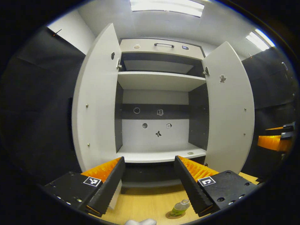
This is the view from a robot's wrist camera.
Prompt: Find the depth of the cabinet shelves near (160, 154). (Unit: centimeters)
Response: 47.1 cm

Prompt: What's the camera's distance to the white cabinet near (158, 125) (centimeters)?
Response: 67.2 cm

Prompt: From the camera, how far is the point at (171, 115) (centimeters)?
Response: 68.6 cm

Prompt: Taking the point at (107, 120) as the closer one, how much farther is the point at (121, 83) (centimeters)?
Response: 23.1 cm

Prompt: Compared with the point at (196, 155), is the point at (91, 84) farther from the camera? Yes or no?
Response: no

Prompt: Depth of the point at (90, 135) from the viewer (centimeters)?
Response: 19.6 cm

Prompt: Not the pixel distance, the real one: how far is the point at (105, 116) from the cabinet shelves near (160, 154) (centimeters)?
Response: 34.7 cm

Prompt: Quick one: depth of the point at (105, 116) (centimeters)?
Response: 30.9 cm

